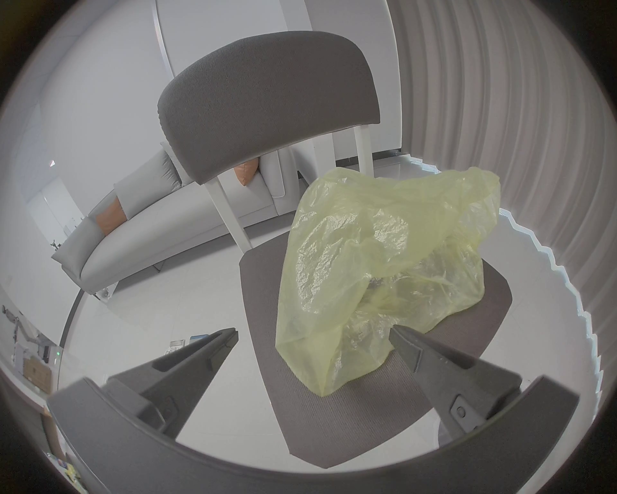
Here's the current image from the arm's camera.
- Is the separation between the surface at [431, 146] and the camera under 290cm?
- Yes
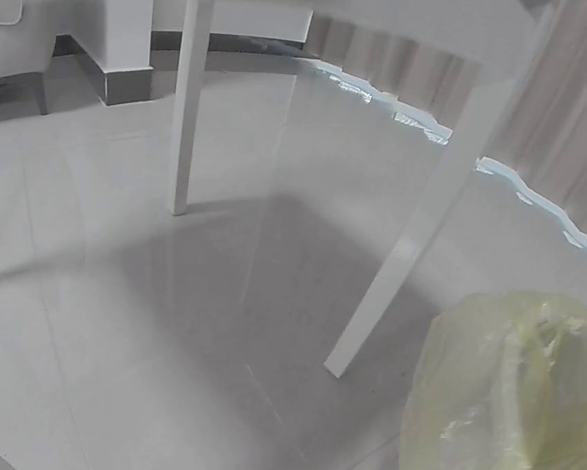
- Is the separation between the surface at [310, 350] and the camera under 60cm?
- Yes
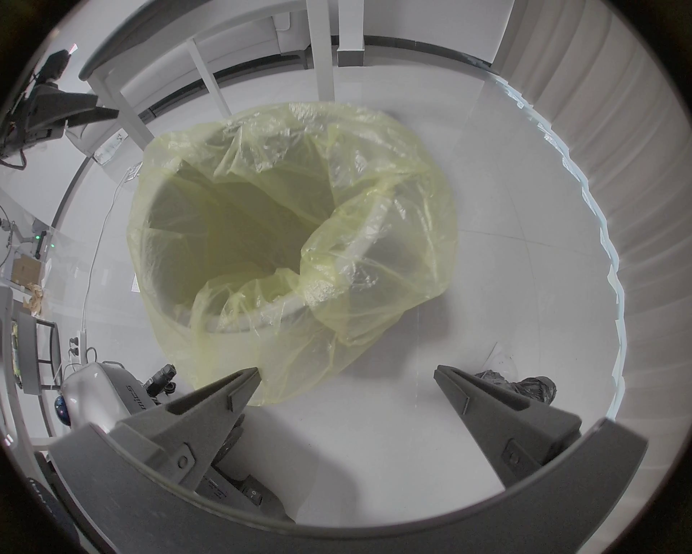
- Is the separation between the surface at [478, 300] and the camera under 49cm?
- Yes
